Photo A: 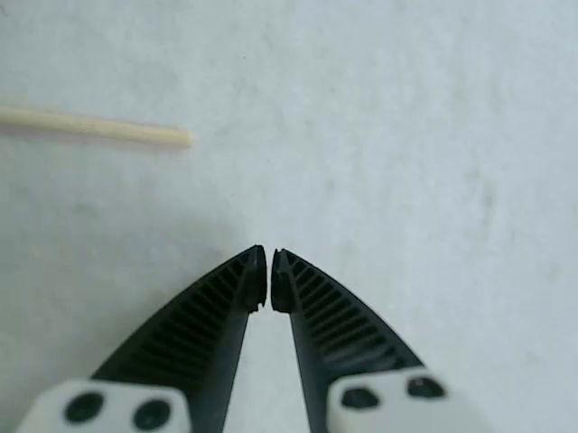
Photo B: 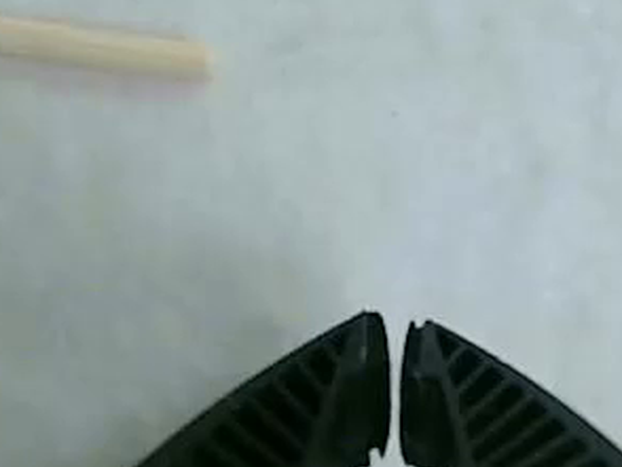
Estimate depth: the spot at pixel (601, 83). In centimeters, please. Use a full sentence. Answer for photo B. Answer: The depth of the spot at pixel (601, 83) is 19.6 cm.
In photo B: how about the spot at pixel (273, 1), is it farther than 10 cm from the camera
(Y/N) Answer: Y
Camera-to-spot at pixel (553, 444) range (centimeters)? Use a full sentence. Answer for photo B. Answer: Measured from the camera, the spot at pixel (553, 444) is 10.1 cm away.
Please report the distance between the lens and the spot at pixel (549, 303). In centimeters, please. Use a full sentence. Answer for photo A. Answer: The distance between the camera and the spot at pixel (549, 303) comes out to 25.9 cm.
